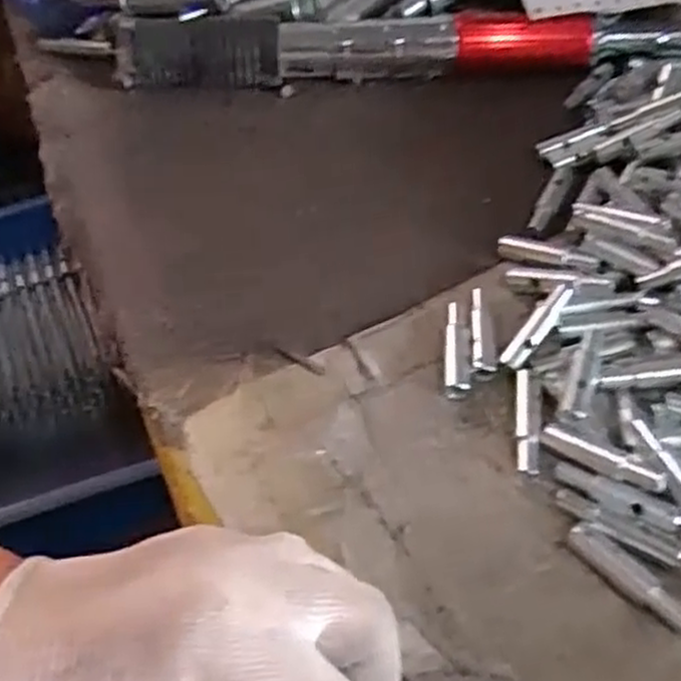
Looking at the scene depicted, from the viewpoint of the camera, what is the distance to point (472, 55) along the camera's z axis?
48.0 centimetres

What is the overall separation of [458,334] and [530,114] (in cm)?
20.5

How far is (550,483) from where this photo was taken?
33.5 centimetres

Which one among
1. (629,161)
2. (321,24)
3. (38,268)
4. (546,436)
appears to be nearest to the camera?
(546,436)

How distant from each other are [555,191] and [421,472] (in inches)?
7.40

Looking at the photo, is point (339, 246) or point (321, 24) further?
point (339, 246)

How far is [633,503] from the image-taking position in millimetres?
325

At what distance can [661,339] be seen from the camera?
37.2cm

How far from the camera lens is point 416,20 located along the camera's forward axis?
48.6 centimetres

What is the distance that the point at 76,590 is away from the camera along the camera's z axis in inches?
9.73

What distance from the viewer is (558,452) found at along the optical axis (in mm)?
338

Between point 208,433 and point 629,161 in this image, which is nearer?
point 208,433

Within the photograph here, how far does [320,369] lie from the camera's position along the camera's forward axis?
0.369 m

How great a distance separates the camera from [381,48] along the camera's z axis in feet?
1.581

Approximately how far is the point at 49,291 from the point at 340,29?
35.0 centimetres

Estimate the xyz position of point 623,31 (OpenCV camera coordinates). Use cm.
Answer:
(17.9, -19.5, 48.3)

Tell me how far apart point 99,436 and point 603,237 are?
0.458m

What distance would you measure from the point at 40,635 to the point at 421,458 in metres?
0.171

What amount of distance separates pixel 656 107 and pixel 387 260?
21.6 cm

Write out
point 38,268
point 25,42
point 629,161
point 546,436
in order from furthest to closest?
1. point 38,268
2. point 25,42
3. point 629,161
4. point 546,436

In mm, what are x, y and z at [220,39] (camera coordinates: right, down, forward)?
(-75, -187, 475)

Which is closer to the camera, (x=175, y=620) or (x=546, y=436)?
(x=175, y=620)

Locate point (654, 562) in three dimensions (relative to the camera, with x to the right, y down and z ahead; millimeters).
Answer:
(124, 87, 318)
